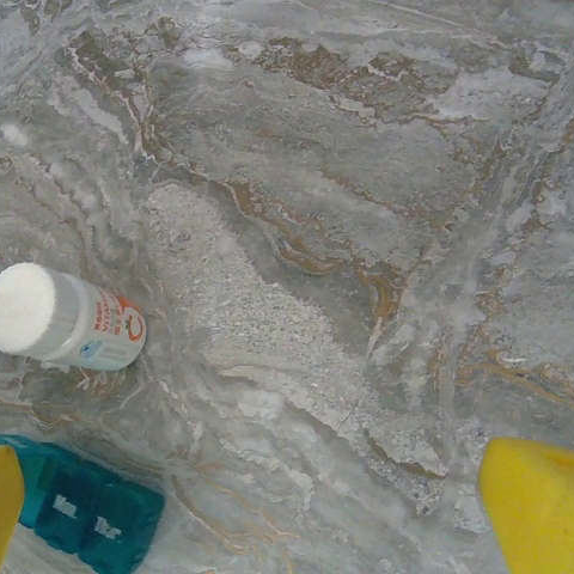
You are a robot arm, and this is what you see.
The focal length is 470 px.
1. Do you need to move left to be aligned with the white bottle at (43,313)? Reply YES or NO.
YES
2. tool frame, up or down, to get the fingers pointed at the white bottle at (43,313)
down
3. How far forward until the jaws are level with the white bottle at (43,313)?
about 10.7 centimetres
